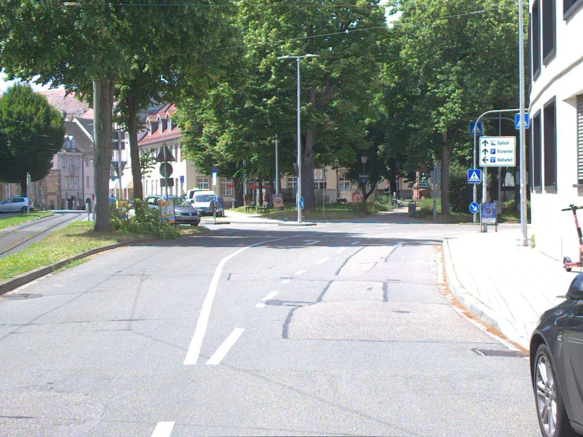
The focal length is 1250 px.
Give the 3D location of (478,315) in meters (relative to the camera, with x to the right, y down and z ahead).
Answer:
(2.56, 1.33, 17.12)

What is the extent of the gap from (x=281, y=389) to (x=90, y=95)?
123 ft

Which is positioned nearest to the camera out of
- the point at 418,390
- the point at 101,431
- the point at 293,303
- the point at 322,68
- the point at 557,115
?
the point at 101,431

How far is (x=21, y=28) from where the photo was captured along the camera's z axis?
38845 millimetres

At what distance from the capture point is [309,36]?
7423 centimetres

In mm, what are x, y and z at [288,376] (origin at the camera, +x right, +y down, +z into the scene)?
(-22, 1347, 10700)

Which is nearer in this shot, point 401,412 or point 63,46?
point 401,412

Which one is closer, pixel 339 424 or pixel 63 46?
pixel 339 424

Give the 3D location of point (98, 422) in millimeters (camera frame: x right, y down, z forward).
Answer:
(-1322, 1393, 8583)

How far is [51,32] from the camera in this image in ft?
131

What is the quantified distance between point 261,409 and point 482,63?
68938 millimetres

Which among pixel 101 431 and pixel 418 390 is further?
pixel 418 390

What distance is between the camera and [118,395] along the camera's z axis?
982cm

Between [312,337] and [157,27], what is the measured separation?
28200mm

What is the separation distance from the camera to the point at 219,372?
1092 centimetres

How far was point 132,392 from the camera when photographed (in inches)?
390

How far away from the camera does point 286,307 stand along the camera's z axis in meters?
17.9

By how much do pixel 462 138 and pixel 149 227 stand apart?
36.4 meters

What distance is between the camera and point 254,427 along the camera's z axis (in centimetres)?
835

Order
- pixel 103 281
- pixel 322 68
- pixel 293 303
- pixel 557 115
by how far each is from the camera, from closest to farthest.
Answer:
pixel 293 303 < pixel 103 281 < pixel 557 115 < pixel 322 68

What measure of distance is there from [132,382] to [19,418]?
5.47ft

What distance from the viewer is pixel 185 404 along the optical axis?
9.29m

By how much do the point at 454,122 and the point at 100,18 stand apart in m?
37.4
